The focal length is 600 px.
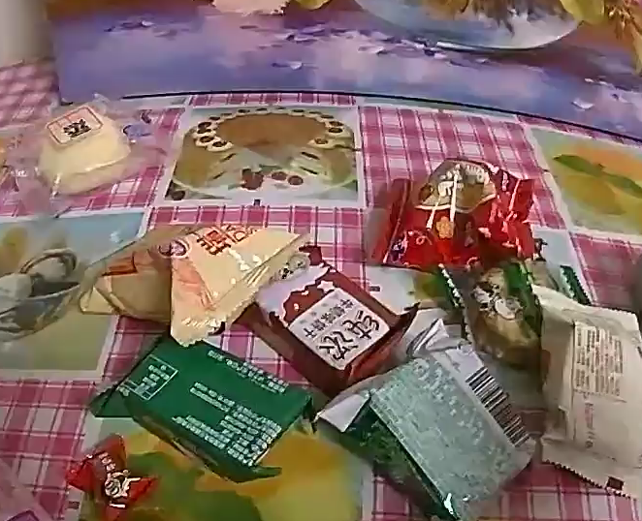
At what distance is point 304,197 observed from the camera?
0.353 metres

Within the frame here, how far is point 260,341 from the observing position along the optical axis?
0.904 ft

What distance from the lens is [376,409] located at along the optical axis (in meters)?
0.209

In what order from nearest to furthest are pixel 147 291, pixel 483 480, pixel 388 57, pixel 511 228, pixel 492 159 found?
pixel 483 480, pixel 147 291, pixel 511 228, pixel 492 159, pixel 388 57

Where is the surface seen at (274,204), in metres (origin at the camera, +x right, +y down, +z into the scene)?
(-0.026, -0.033, 0.347)

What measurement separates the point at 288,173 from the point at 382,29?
5.82 inches

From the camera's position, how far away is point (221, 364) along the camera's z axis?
0.235m

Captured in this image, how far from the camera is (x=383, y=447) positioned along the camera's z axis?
0.687 feet

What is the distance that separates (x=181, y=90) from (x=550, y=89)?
0.281 metres

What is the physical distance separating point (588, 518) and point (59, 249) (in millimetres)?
306

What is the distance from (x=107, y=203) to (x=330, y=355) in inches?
7.46

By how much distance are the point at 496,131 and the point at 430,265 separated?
0.562 ft

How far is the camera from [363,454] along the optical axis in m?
0.233

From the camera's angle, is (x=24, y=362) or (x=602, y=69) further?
(x=602, y=69)

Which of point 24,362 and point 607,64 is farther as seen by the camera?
point 607,64

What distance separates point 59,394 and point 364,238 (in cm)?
17.9

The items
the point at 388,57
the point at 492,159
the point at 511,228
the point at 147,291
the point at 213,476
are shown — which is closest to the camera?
the point at 213,476

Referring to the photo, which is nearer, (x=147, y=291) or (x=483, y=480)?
(x=483, y=480)

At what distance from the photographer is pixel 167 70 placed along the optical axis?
0.441 m

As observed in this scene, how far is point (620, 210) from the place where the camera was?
36.7 centimetres

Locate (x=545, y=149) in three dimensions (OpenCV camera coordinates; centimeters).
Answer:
(16.3, -8.9, 41.1)

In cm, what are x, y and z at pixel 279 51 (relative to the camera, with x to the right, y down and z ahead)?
(-2.5, -16.0, 43.3)

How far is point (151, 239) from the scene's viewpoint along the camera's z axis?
265 mm
